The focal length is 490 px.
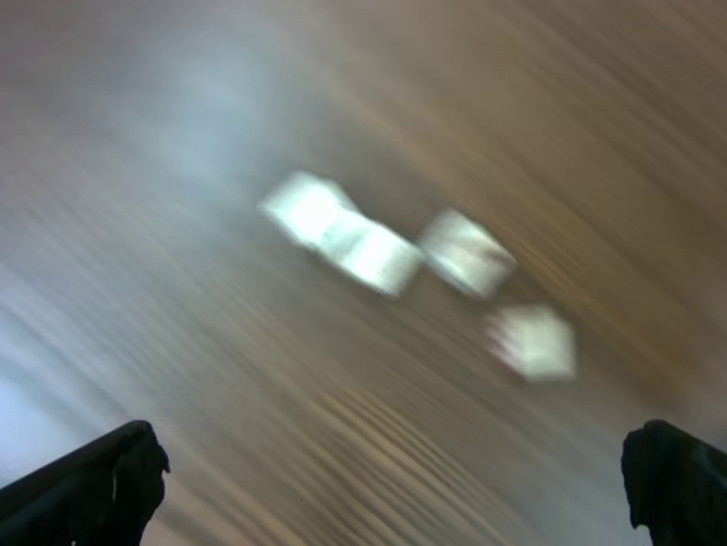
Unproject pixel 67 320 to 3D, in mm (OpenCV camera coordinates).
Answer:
(-161, 26, 279)

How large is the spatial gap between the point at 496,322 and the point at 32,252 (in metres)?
0.265

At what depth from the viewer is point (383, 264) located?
0.958 ft

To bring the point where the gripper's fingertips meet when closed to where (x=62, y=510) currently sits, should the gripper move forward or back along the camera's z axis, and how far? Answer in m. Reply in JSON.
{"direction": "back", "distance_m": 0.022}

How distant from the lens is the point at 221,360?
284mm

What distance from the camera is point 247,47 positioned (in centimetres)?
29.2

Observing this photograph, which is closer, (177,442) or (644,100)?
(177,442)

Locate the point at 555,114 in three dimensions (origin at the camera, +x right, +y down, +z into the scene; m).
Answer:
(0.123, -0.101, 0.306)

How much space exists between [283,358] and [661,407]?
0.792 feet

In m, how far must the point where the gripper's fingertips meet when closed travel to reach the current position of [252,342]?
0.203

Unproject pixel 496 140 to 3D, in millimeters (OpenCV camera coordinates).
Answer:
(83, -83, 301)

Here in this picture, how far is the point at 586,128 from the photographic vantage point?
30.7 centimetres

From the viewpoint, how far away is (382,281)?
11.51 inches

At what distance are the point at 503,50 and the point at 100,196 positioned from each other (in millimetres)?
254

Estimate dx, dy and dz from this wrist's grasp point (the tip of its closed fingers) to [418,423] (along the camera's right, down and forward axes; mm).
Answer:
(27, 56, 196)

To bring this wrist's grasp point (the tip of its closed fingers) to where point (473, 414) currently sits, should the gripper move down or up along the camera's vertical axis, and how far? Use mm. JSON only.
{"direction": "down", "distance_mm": 52}

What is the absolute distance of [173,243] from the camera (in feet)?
0.933

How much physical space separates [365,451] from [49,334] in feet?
0.610

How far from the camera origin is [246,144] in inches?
11.40

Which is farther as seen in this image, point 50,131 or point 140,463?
point 50,131

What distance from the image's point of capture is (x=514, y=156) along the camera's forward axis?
0.302 meters

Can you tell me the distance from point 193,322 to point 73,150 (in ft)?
0.377

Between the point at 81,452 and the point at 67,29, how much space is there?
0.288 m

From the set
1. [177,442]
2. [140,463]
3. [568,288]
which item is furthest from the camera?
[568,288]

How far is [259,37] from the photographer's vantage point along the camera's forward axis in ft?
0.960

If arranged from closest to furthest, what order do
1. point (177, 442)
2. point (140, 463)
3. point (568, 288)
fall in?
point (140, 463) < point (177, 442) < point (568, 288)

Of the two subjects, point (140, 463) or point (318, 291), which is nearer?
point (140, 463)
